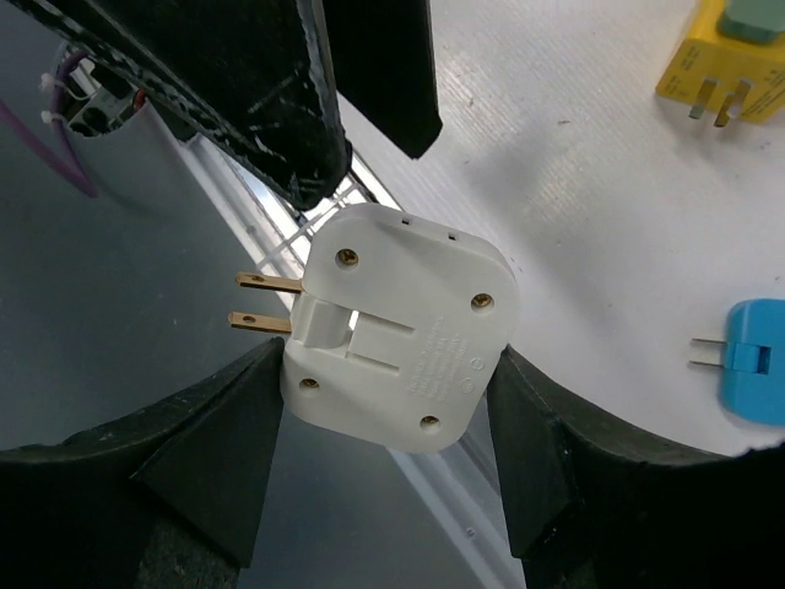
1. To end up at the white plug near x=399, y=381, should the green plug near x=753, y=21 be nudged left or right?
left
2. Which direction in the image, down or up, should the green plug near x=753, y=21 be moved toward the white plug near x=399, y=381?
down
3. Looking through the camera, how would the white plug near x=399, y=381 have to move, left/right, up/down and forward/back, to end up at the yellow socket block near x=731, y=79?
164 mm to the right; 130 mm up; 103 mm forward
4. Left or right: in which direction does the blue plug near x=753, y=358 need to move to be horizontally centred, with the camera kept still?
left
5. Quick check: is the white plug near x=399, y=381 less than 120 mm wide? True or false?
true
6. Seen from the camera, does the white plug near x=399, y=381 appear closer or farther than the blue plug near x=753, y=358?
closer
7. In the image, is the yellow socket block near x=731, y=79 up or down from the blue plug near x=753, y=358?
up
